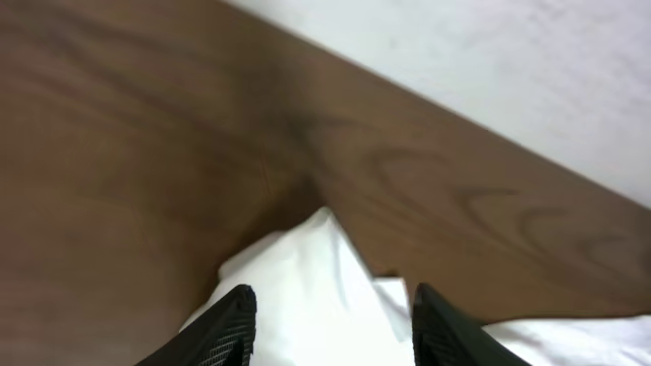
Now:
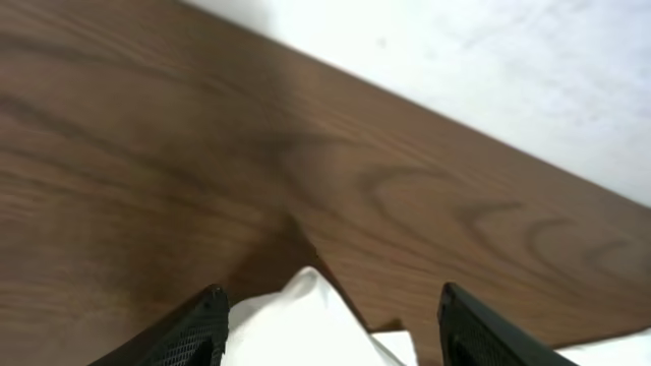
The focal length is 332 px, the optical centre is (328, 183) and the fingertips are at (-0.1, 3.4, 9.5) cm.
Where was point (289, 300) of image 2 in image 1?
[306, 229]
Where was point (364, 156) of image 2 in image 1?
[373, 137]
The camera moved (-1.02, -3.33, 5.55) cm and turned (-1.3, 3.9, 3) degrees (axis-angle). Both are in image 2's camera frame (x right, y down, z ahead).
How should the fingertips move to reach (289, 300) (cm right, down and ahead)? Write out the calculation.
In image 1: (306, 229)
Lens distortion: small
With the camera's turn undone = (306, 229) rotated by (1.3, -3.9, -3) degrees = (286, 223)
Parallax in y = 223 - 300 = -77 px
Pixels from centre = 223 - 183 = 40 px
Depth = (focal length · move down - pixels from centre · move ahead) / parallax = (332 · (-3.33) - 40 · 5.55) / (-77) = (-1105.56 - 222) / (-77) = -1327.56 / (-77) = 17.2 cm
Right of the camera = (x - centre x) · depth / focal length = (289 - 328) · 17.2 / 332 = -2.0 cm
Down from the camera = (y - centre y) · depth / focal length = (300 - 183) · 17.2 / 332 = 6.1 cm
From the fingertips = (right, down, depth) - fingertips = (-2.0, 6.1, 17.2) - (-0.1, 3.4, 9.5) = (-1.9, 2.7, 7.7) cm
Is that point where the fingertips would close? no
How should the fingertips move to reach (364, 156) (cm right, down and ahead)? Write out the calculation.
In image 1: (373, 137)
Lens distortion: small
With the camera's turn undone = (373, 137) rotated by (1.3, -3.9, -3) degrees = (348, 128)
Parallax in y = 128 - 156 = -28 px
Pixels from centre = 128 - 183 = -55 px
Depth = (focal length · move down - pixels from centre · move ahead) / parallax = (332 · (-3.33) - (-55) · 5.55) / (-28) = (-1105.56 - (-305.25)) / (-28) = -800.31 / (-28) = 28.6 cm
Right of the camera = (x - centre x) · depth / focal length = (364 - 328) · 28.6 / 332 = 3.1 cm
Down from the camera = (y - centre y) · depth / focal length = (156 - 183) · 28.6 / 332 = -2.3 cm
From the fingertips = (right, down, depth) - fingertips = (3.1, -2.3, 28.6) - (-0.1, 3.4, 9.5) = (3.2, -5.7, 19.1) cm
Is that point where the fingertips would close? no
